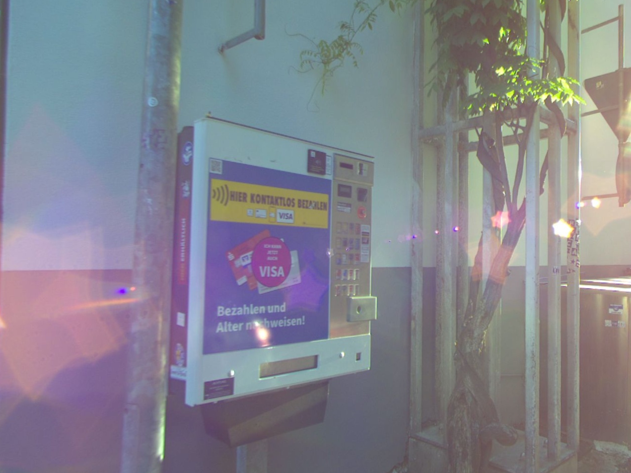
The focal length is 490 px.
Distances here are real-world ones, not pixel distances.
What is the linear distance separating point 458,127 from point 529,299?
206cm

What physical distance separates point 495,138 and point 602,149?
3.64m

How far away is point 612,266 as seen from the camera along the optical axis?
5.64 m

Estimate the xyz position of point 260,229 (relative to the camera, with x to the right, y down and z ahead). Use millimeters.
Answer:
(-217, -29, 2019)

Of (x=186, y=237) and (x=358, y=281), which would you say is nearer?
(x=186, y=237)

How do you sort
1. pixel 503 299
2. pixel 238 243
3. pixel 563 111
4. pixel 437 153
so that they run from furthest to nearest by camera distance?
pixel 503 299, pixel 437 153, pixel 563 111, pixel 238 243

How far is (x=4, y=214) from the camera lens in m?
1.91

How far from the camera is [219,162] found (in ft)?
6.27

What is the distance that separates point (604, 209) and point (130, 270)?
17.7 feet

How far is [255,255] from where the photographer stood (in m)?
1.99

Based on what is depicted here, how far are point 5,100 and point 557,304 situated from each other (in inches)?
171

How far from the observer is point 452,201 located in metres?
3.68

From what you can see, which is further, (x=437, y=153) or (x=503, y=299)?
(x=503, y=299)

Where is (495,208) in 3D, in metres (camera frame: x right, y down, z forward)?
(1.08, -0.16, 2.86)

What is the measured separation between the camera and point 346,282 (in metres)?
2.94

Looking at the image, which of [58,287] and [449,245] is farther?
[449,245]

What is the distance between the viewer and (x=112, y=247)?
2172mm

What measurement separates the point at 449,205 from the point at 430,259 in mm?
464

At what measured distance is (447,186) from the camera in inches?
144

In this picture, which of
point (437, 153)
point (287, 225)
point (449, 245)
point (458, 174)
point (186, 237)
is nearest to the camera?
point (186, 237)

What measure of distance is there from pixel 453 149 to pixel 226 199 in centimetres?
233

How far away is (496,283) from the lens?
3.38 m

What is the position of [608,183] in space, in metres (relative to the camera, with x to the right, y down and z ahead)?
(3.50, -0.61, 5.59)
